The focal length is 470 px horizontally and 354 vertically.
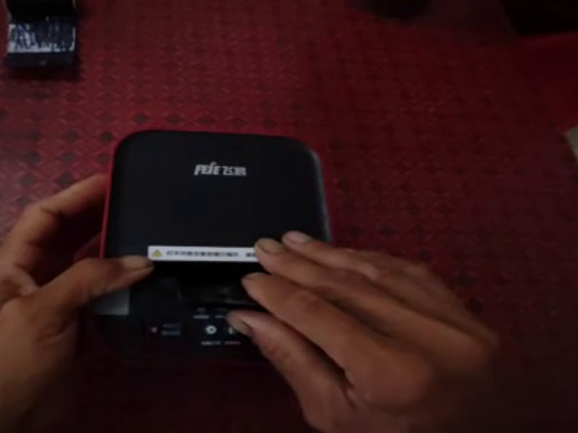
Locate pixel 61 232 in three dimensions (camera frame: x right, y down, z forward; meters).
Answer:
(-0.124, 0.012, 0.236)

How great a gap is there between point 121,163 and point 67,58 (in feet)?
0.63

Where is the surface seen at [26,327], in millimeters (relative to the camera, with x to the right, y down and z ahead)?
(-101, 56, 171)

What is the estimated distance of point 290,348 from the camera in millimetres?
204

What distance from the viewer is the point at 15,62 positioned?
0.35 meters

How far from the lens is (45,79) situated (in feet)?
1.15

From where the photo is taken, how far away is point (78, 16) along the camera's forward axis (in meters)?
0.38

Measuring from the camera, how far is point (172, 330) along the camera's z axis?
218mm

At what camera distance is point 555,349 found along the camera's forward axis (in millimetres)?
400

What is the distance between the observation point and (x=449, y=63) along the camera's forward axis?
0.49 m

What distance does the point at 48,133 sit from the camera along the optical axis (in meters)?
0.33

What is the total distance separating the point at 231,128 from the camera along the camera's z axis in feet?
1.27

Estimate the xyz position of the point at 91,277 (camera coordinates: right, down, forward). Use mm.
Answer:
(-86, 35, 193)
